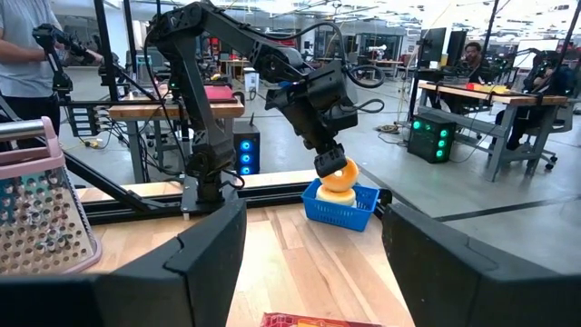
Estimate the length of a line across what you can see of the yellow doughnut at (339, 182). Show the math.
Real span ≈ 7.7 cm
Edges: (329, 189), (357, 166)
Span in the image = √((357 - 329)² + (189 - 166)²) = 36 px
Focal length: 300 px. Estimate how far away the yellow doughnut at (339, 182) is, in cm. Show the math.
Depth = focal length × real span / span in the image = 300 × 7.7 / 36 = 64.2 cm
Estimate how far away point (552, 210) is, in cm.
245.2
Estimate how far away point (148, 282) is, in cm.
4.5
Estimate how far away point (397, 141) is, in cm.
413.1
